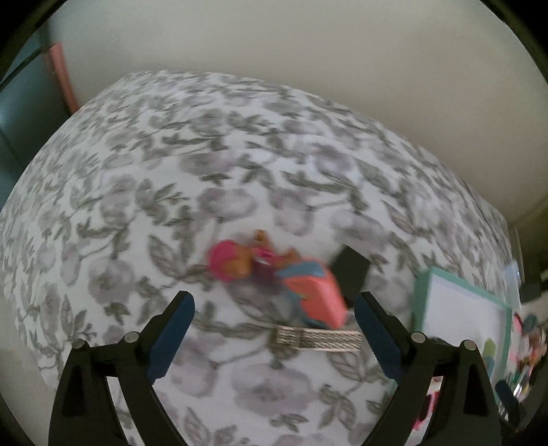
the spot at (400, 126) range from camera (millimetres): 354
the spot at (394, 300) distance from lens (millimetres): 204
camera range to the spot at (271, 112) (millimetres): 323
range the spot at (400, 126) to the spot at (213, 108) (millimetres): 387
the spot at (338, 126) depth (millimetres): 324
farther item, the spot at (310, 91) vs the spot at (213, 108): spot at (310, 91)
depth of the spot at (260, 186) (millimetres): 250
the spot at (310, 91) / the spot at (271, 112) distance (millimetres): 146
